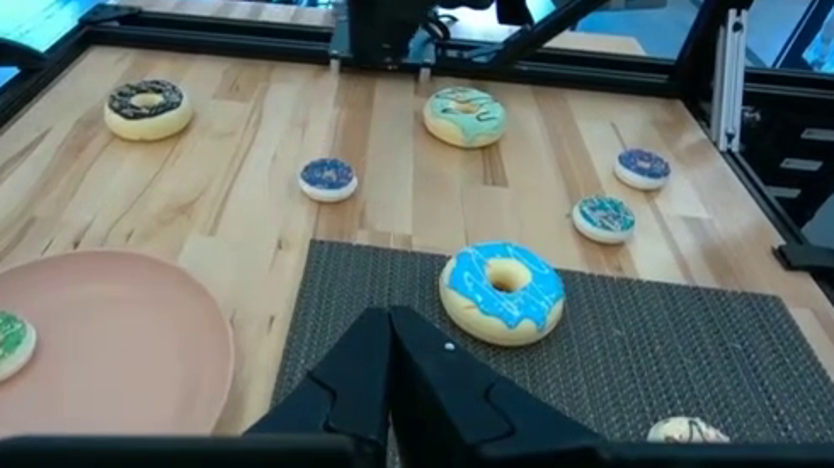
> Quick check: width of the blue-iced donut at (501,286)?
8.2 cm
> Checking: how far is the blue-iced donut at (501,286) from my camera right now?
38.0 cm
